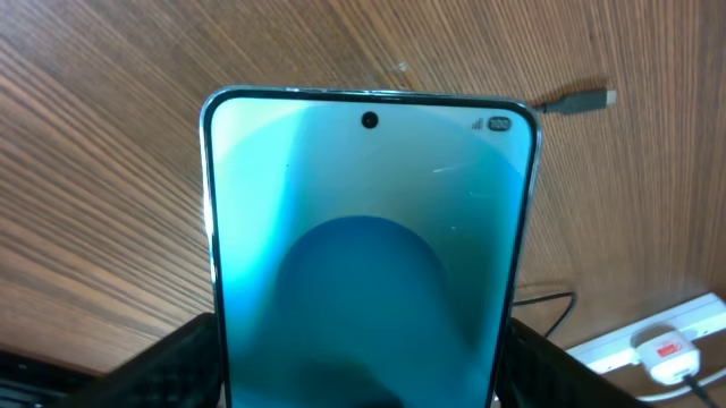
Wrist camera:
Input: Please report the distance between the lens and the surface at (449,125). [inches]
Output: Seen from the camera, the surface at (449,125) lies at a depth of 2.7 inches.
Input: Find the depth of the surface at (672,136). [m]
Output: Looking through the camera, the surface at (672,136) is about 0.243 metres away.
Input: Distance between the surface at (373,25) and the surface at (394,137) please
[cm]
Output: The real-world distance between the surface at (373,25) and the surface at (394,137) is approximately 12.1 centimetres.
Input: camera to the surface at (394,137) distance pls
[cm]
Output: Measured from the camera, the surface at (394,137) is 7.0 centimetres away.
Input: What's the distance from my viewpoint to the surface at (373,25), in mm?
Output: The surface at (373,25) appears at a camera distance of 169 millimetres.
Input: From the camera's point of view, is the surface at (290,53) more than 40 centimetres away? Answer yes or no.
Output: No
